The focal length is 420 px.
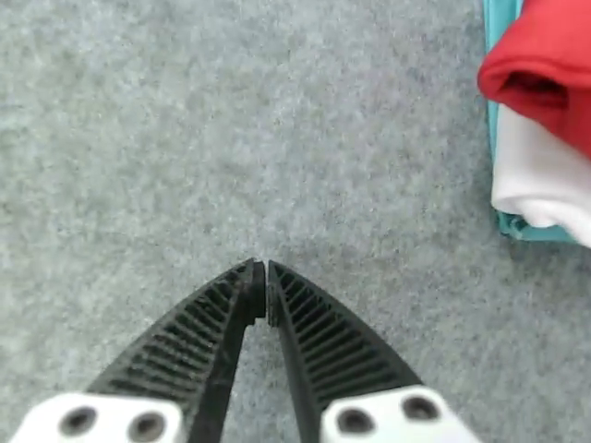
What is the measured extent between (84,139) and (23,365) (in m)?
0.071

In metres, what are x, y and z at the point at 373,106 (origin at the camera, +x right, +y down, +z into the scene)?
(0.028, -0.037, 0.141)

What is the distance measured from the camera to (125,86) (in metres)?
0.133

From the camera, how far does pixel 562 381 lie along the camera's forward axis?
142 mm

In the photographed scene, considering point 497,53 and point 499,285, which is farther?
point 499,285

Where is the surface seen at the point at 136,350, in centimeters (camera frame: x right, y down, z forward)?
(-3.3, 2.9, 9.1)

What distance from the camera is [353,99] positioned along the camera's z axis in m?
0.140

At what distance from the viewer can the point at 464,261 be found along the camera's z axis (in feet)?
0.463

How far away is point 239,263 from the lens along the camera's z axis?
12.5 centimetres

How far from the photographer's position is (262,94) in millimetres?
137

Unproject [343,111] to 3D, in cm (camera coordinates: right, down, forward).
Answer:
(1.8, -3.5, 14.0)

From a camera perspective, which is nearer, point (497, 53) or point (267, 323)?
point (497, 53)

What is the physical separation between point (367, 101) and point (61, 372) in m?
0.129

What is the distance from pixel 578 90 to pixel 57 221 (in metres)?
0.139

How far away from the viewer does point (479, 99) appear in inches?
5.71

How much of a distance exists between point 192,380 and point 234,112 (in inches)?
3.32

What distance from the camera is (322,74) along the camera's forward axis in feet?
0.458

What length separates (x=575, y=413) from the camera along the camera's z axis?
14.2cm

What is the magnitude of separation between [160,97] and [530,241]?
5.22 inches

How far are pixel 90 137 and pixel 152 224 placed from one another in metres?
0.033
